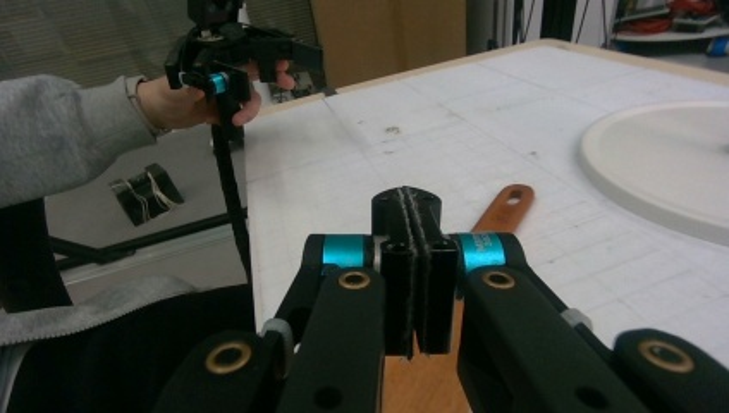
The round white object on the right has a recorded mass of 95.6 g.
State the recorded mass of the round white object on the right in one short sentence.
Its recorded mass is 95.6 g.

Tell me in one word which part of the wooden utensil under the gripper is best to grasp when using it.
Handle

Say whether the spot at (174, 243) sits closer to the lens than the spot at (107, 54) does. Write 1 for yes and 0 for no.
1

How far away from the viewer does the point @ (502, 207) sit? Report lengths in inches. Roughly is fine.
11 inches

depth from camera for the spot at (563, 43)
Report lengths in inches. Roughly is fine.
26 inches

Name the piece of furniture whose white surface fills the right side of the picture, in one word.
Table

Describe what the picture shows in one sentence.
A black gripper with teal bands is held over a brown wooden utensil on a white table with a round white object to the right, while a person in a grey sleeve holds another black device at the upper left.

